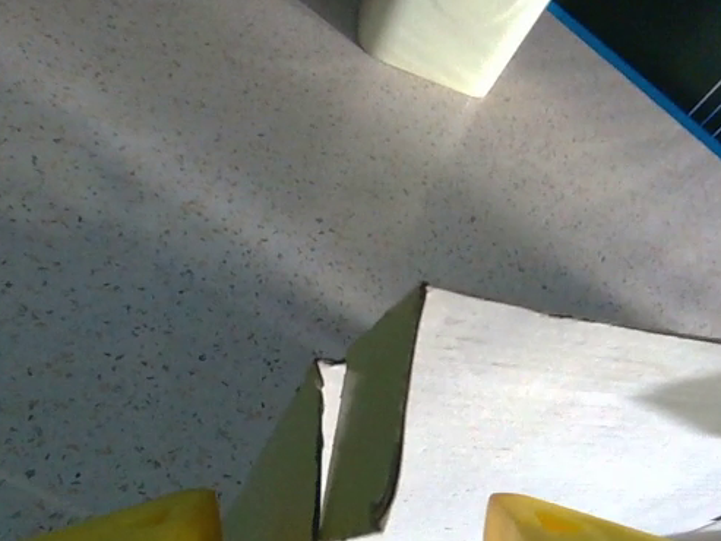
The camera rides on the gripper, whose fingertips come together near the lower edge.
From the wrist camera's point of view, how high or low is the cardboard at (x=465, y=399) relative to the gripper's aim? Up 0.012 metres.
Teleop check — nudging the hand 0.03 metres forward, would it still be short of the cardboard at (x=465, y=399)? No.
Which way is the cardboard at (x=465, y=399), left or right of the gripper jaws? Right.
